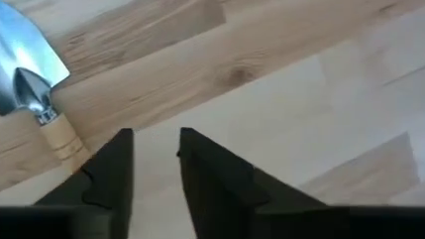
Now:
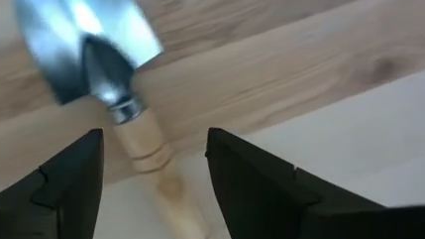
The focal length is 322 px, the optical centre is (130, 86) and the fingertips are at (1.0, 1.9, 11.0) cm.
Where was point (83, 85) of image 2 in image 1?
[17, 101]
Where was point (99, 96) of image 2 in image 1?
[29, 108]
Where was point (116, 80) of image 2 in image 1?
[39, 96]
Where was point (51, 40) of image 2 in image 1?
out of view
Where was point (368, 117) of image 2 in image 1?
[231, 111]
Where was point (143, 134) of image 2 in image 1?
[58, 132]
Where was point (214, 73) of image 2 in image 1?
[112, 87]
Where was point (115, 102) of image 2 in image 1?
[40, 111]
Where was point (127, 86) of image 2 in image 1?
[47, 100]
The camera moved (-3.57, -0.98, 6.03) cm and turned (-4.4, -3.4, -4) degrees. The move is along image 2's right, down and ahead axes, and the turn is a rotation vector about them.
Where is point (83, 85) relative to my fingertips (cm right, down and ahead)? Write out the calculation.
In image 1: (17, 101)
Lens distortion: small
With the camera's turn undone = (17, 101) rotated by (4.4, 3.4, 4) degrees = (38, 69)
Disparity in x = 38 - 83 = -45 px
Pixels from centre = 38 - 130 = -92 px
Depth = (focal length × move right - pixels from centre × move ahead) / disparity = (322 × (-3.57) - (-92) × 6.03) / (-45) = (-1149.54 - (-554.76)) / (-45) = -594.78 / (-45) = 13.2 cm
Right of the camera = (x - centre x) × depth / focal length = (83 - 130) × 13.2 / 322 = -1.9 cm
Down from the camera = (y - centre y) × depth / focal length = (85 - 86) × 13.2 / 322 = 0.0 cm
Offset = (right, down, depth) - fingertips = (-1.9, 0.0, 13.2) - (1.0, 1.9, 11.0) = (-2.9, -1.9, 2.2) cm
Between the fingers? no
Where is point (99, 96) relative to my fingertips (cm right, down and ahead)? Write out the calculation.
In image 1: (29, 108)
Lens distortion: small
With the camera's turn undone = (29, 108) rotated by (4.4, 3.4, 4) degrees = (49, 77)
Disparity in x = 49 - 99 = -50 px
Pixels from centre = 49 - 130 = -81 px
Depth = (focal length × move right - pixels from centre × move ahead) / disparity = (322 × (-3.57) - (-81) × 6.03) / (-50) = (-1149.54 - (-488.43)) / (-50) = -661.11 / (-50) = 13.2 cm
Right of the camera = (x - centre x) × depth / focal length = (99 - 130) × 13.2 / 322 = -1.3 cm
Down from the camera = (y - centre y) × depth / focal length = (96 - 86) × 13.2 / 322 = 0.4 cm
Offset = (right, down, depth) - fingertips = (-1.3, 0.4, 13.2) - (1.0, 1.9, 11.0) = (-2.3, -1.5, 2.2) cm
Between the fingers? no
